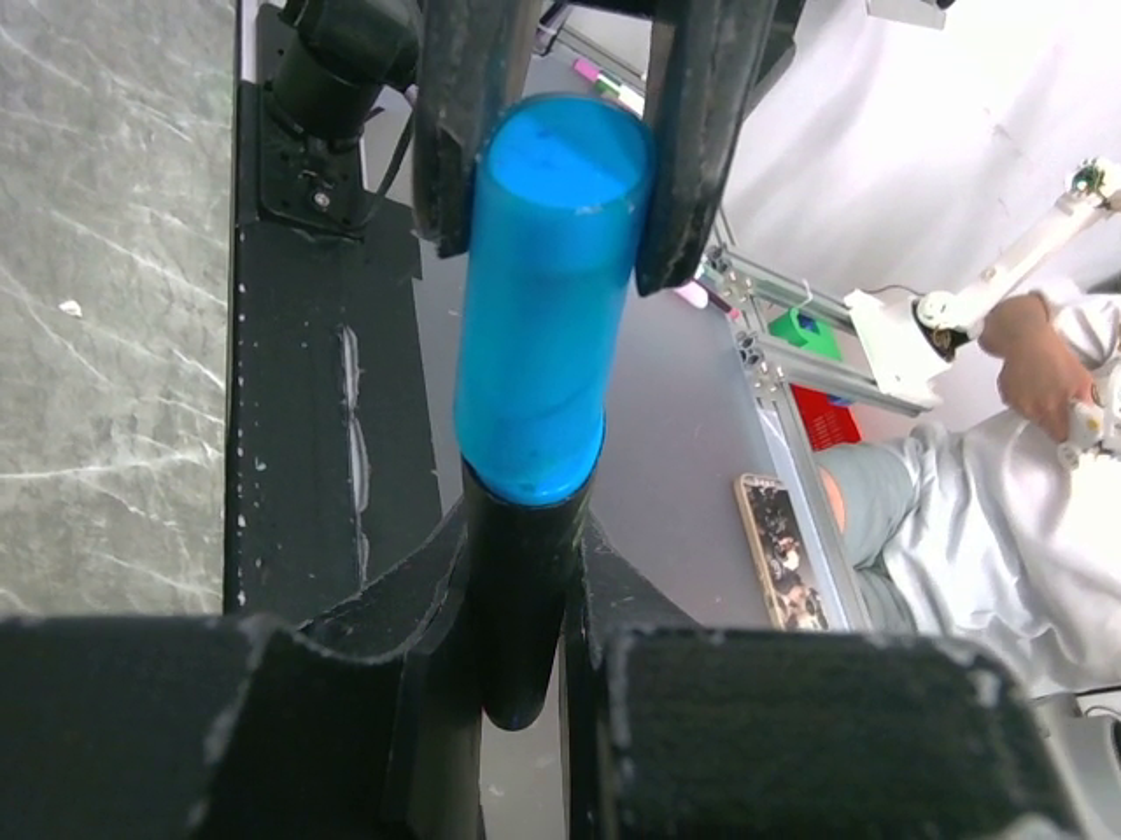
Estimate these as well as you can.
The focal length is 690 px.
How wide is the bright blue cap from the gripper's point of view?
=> roughly 1.5 cm
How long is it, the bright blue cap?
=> roughly 4.4 cm
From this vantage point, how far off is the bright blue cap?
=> roughly 5.7 cm
